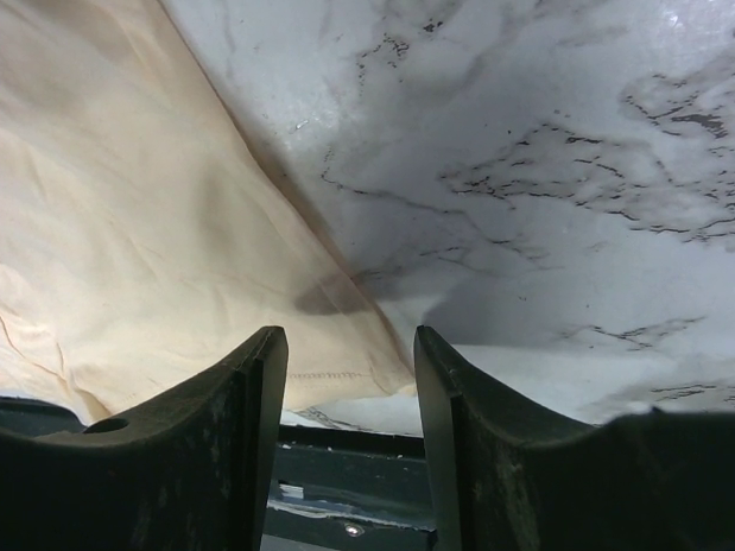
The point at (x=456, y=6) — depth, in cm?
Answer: 8.9 centimetres
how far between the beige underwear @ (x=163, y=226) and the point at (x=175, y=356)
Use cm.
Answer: 7.6 centimetres
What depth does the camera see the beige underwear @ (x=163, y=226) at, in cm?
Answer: 15.6 centimetres
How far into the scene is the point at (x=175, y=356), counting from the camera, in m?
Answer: 0.208 metres
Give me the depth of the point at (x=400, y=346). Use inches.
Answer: 6.3 inches
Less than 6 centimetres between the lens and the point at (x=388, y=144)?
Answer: Nope
